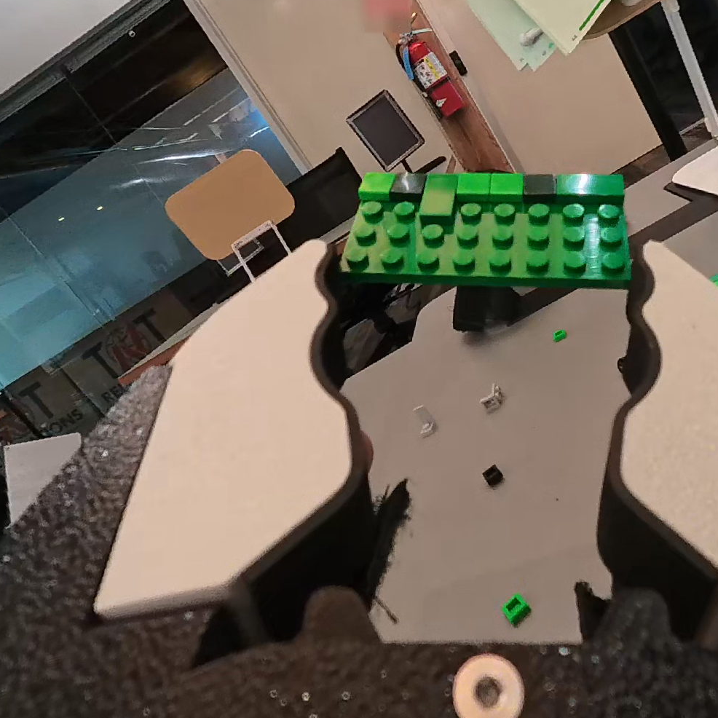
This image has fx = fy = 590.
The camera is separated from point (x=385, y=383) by 508 millimeters.
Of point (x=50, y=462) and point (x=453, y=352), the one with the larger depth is point (x=50, y=462).
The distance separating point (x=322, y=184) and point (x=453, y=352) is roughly 2462 millimeters.
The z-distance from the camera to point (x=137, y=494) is 80 millimeters.
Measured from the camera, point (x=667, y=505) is 66 millimeters away.
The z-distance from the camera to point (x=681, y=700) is 48 millimeters.
